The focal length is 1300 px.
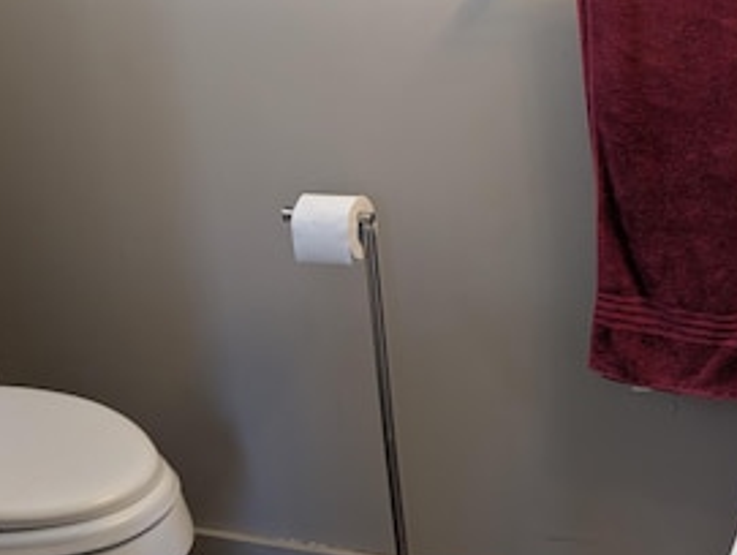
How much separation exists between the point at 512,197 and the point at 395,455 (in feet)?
1.58

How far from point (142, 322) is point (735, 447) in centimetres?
110

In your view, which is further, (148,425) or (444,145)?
(148,425)

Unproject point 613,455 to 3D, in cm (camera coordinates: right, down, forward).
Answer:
(40, 29, 211)

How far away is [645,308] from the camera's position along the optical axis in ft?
6.18

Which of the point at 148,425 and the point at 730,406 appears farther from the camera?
the point at 148,425

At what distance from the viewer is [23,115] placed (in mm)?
2403

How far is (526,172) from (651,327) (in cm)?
31

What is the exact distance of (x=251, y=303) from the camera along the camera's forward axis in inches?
91.6

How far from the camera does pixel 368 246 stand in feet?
6.71

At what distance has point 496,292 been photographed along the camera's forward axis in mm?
2099

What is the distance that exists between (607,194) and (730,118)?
22 centimetres

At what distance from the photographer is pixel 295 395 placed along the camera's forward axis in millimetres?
2359

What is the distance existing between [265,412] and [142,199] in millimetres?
439

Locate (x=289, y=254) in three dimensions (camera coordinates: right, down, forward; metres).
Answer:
(-0.13, -0.04, 2.26)

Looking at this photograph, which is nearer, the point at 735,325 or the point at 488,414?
the point at 735,325

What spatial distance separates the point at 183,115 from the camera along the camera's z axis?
224 centimetres

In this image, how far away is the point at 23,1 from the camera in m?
2.31

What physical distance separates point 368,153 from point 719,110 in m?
0.61

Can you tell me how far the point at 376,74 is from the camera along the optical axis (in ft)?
6.71

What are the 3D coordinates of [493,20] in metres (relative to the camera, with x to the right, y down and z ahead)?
(0.19, -0.39, 1.92)
